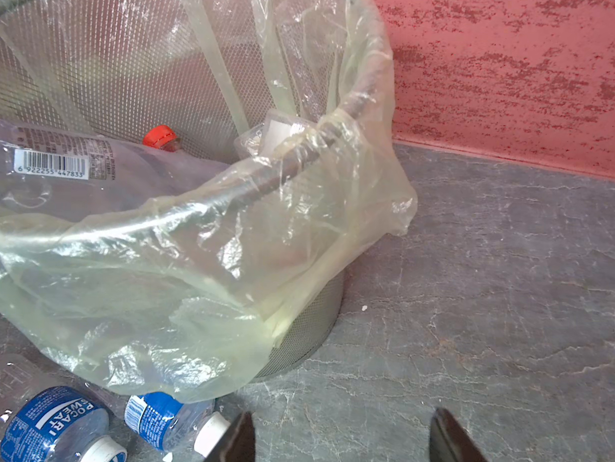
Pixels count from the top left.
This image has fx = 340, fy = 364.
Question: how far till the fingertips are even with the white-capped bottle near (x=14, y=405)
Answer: Estimated 14.3 centimeters.

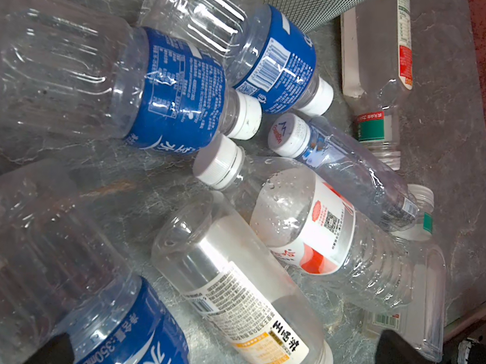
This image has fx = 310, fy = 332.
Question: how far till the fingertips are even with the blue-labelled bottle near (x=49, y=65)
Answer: Estimated 7.5 centimeters.

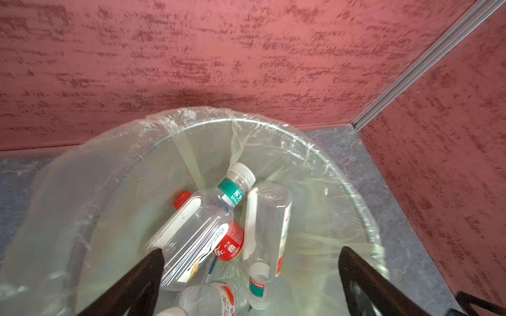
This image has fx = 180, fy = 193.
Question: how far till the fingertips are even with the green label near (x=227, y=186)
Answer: Estimated 16.3 centimeters.

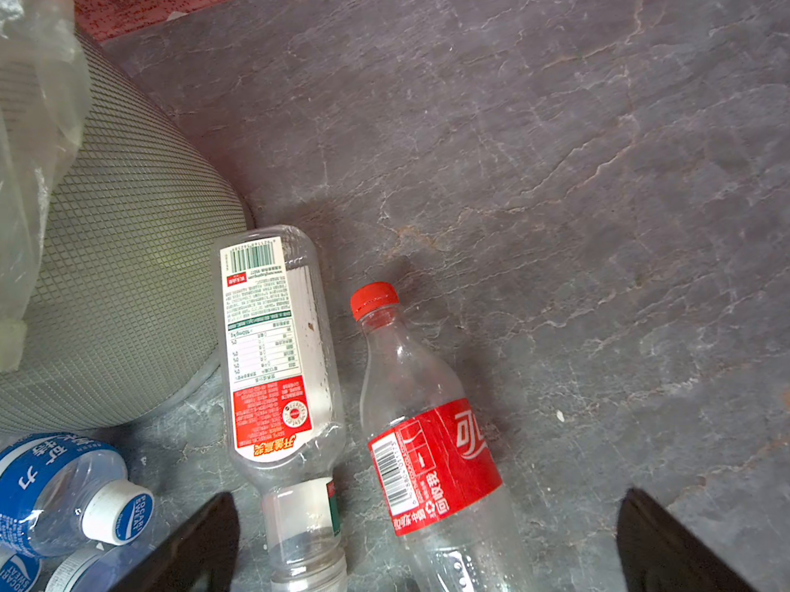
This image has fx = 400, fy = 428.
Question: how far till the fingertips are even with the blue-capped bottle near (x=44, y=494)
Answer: Estimated 9.9 centimeters.

